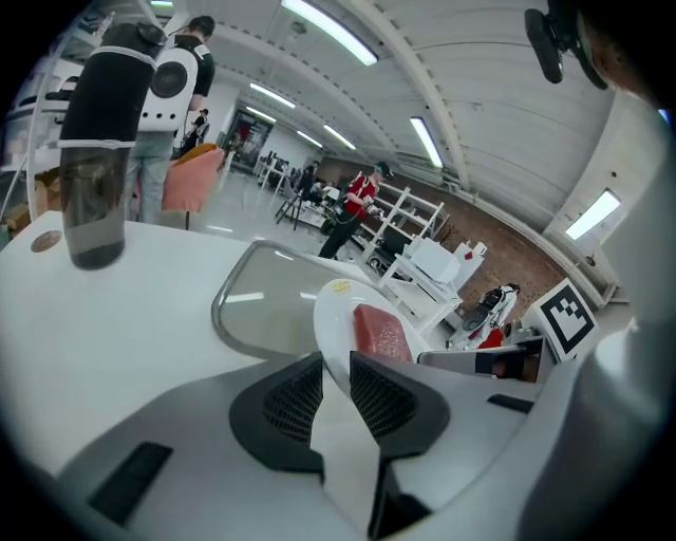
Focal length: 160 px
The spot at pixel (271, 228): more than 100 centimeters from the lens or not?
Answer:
Yep
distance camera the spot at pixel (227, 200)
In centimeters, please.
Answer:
237.8 centimeters from the camera.
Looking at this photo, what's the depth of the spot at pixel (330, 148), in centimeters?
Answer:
Depth: 465.5 centimeters.
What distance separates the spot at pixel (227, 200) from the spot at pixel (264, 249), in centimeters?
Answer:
My estimate is 300.8 centimeters.
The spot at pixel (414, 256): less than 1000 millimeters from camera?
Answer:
Nope
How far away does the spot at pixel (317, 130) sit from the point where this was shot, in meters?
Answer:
4.246 meters or so.
